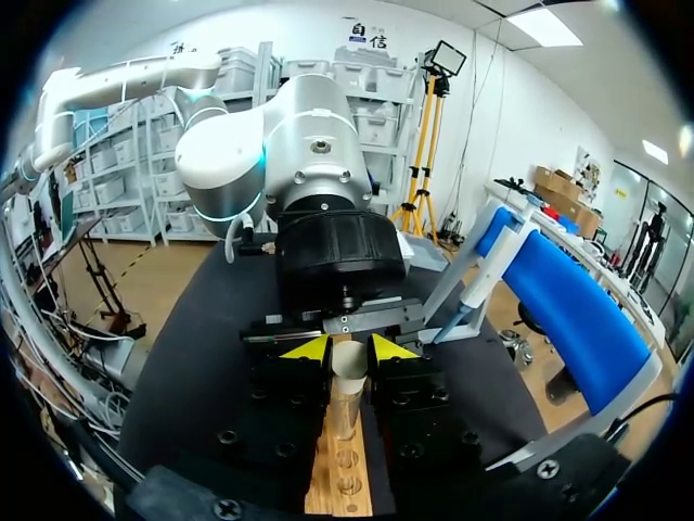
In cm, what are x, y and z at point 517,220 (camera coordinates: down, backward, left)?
(-3.3, -18.3, -16.6)

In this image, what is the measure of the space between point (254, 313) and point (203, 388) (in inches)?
7.30

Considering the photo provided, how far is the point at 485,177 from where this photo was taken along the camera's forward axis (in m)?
2.31

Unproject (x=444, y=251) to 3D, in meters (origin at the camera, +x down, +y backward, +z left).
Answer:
(-0.026, -2.322, -0.994)

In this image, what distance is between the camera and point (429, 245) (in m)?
0.64

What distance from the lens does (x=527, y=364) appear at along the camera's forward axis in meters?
1.08

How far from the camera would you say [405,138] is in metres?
1.83

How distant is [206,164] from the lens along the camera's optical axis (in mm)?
174

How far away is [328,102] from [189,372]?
0.43m

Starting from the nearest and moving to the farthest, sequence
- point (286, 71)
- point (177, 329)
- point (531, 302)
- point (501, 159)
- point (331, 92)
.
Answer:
point (531, 302) → point (331, 92) → point (177, 329) → point (286, 71) → point (501, 159)

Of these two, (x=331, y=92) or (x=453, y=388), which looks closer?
(x=331, y=92)

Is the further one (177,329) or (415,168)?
(415,168)

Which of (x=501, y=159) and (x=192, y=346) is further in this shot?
(x=501, y=159)

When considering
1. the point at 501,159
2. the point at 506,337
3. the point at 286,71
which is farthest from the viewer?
the point at 501,159

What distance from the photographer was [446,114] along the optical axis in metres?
1.91

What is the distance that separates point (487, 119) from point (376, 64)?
1373mm

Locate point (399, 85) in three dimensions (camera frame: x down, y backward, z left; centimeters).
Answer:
(-125.4, -134.1, -35.8)

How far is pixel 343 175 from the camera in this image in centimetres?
16.7

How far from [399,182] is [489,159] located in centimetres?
126.2

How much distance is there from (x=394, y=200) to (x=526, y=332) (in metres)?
1.57

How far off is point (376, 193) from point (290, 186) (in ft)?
5.79

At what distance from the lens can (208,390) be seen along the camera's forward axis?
25.2cm

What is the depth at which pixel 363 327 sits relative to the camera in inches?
5.77
